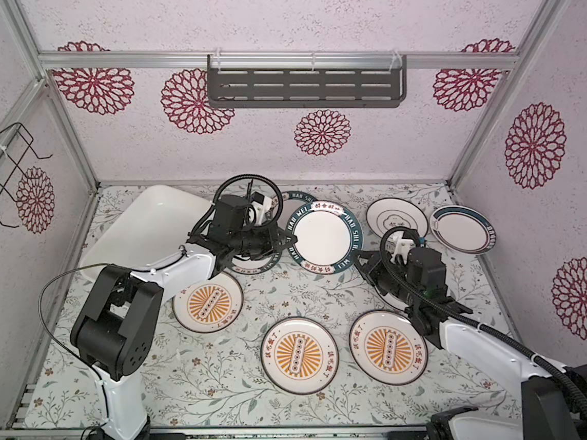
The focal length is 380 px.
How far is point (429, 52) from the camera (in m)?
0.96
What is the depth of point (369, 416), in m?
0.80
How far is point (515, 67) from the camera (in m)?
0.96
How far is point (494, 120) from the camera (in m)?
1.08
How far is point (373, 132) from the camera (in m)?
1.16
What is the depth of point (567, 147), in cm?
85.0
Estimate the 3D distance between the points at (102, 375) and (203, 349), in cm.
38.0
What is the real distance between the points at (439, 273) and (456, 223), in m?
0.55
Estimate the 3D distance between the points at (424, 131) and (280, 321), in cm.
71.8
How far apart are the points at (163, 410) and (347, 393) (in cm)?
39.7
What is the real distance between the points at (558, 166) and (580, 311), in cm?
32.1
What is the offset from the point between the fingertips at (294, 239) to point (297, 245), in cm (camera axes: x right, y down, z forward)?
0.6, 1.4, -1.1
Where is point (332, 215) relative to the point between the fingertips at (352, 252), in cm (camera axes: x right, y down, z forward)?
-4.0, -8.5, 3.7
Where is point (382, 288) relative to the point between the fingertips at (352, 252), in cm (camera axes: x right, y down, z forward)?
4.0, 6.7, -8.5
